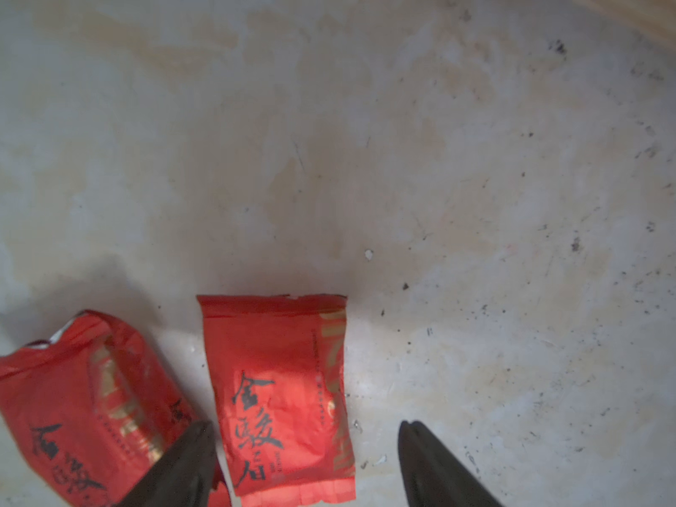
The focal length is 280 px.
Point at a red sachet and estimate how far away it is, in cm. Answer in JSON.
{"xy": [273, 340], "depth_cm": 10.4}
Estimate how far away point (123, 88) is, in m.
0.093
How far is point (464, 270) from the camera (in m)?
0.119
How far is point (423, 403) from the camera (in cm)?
13.6
